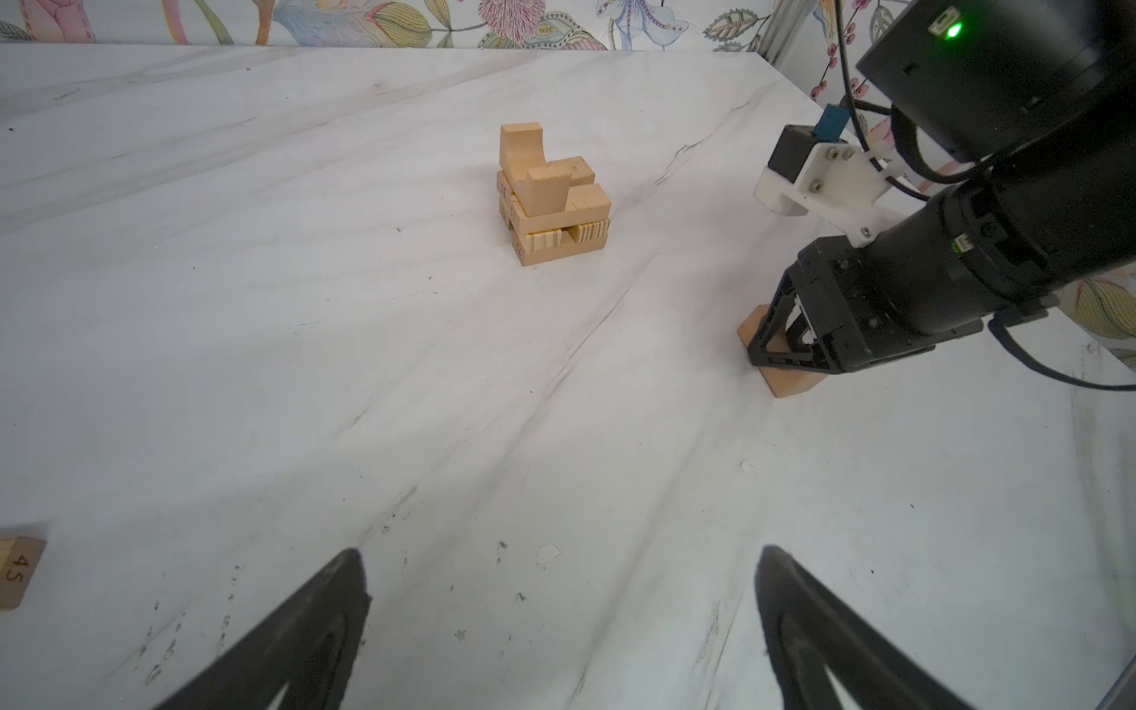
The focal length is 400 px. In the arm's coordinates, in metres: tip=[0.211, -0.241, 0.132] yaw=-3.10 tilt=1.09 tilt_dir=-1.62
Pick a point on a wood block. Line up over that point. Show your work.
Wood block: pixel (787, 383)
Spot straight below the gripper: (512, 612)
Error right in the image ≈ 0.183 m
Error up in the image ≈ 0.127 m
Image right, in the arm's axes = (cos(yaw), sin(yaw)) = (cos(-3.10), sin(-3.10)) = (-0.999, -0.042)
Image up, in the arm's axes = (-sin(yaw), cos(yaw)) = (0.042, -0.999)
Move = error right · image right + error up · image up = 0.183 · (-0.999, -0.042) + 0.127 · (0.042, -0.999) = (-0.177, -0.135) m
Goal = tip + move = (0.211, -0.241) + (-0.177, -0.135) = (0.034, -0.376) m
Distance to move = √((-0.177)² + (-0.135)²) = 0.223 m
Lined up before the move (within 0.02 m)? 0.223 ≥ 0.02, so no
